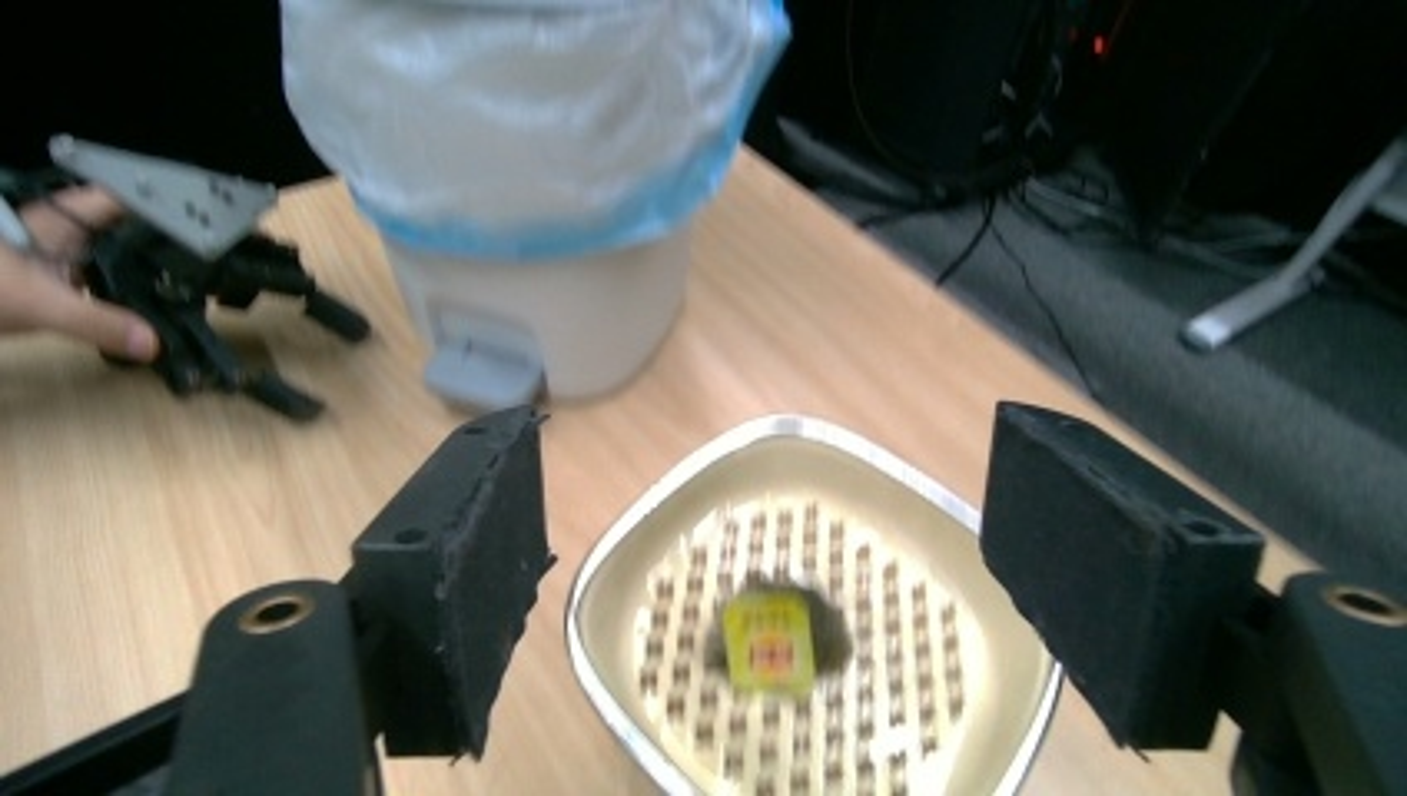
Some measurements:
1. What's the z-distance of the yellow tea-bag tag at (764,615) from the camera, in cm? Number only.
25.0
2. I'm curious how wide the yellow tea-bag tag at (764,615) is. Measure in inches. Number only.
1.2
